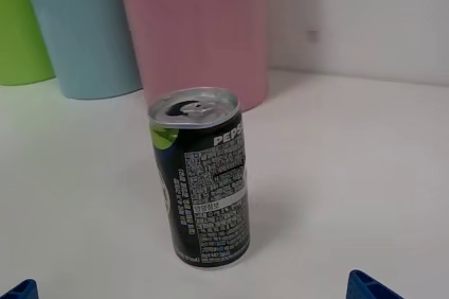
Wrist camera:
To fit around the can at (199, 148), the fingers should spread 1.9 inches.
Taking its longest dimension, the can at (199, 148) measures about 4.3 inches.
